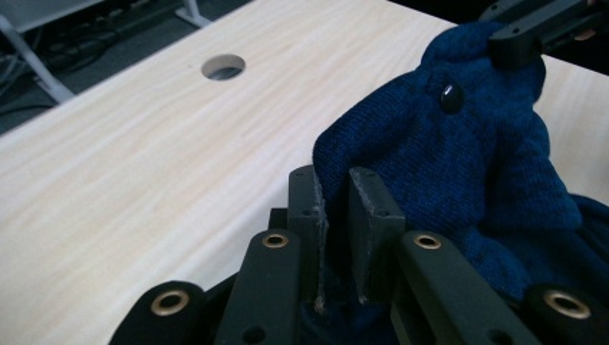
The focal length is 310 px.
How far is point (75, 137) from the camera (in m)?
0.294
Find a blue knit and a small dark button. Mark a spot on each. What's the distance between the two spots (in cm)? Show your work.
Blue knit: pixel (401, 166), depth ≈ 10.1 cm
Small dark button: pixel (451, 99), depth ≈ 11.3 cm
Offset in the image plane ≈ 3.3 cm
Depth offset = 11.3 - 10.1 = 1.2 cm
Straight-line distance = √(offset in the image plane² + depth offset²) = √(3.3² + 1.2²) = 3.5 cm
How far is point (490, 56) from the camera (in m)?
0.163
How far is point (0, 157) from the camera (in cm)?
28.1
